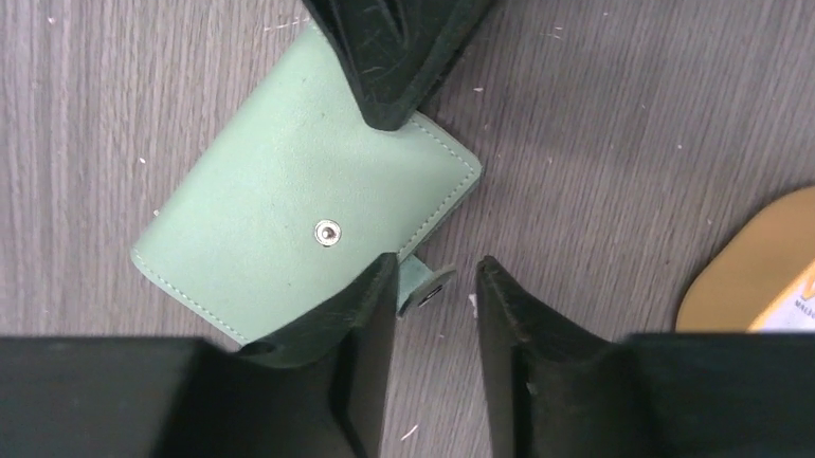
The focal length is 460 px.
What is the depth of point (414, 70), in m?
0.122
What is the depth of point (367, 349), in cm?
10.3
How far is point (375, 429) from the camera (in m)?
0.118
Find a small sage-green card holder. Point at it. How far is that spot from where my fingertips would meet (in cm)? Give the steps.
Where the fingertips would meet: pixel (433, 265), depth ≈ 14.9 cm
Small sage-green card holder: pixel (312, 193), depth ≈ 15.1 cm
Forward = object depth - fingertip depth = 15.1 - 14.9 = 0.2 cm
Right of the fingertips ≈ -4.0 cm
Down from the fingertips ≈ -2.4 cm
Distance = sqrt(forward^2 + right^2 + down^2) = sqrt(0.2^2 + (-4.0)^2 + (-2.4)^2) = 4.7 cm
